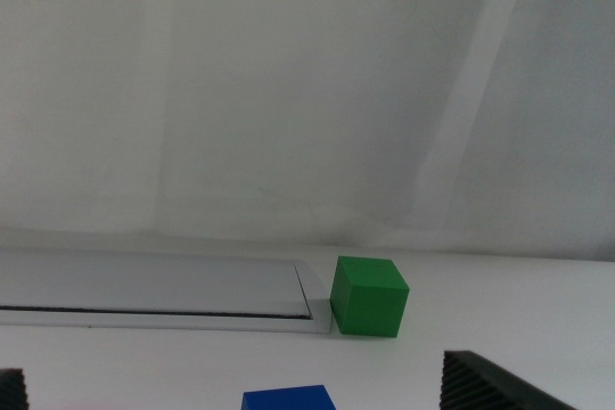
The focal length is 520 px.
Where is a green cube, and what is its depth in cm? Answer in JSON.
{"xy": [368, 297], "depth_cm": 42.5}
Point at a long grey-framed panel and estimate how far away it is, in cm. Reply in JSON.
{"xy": [124, 284], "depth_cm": 46.4}
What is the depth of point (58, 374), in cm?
35.7
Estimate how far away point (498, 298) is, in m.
0.517
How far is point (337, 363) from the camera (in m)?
0.402
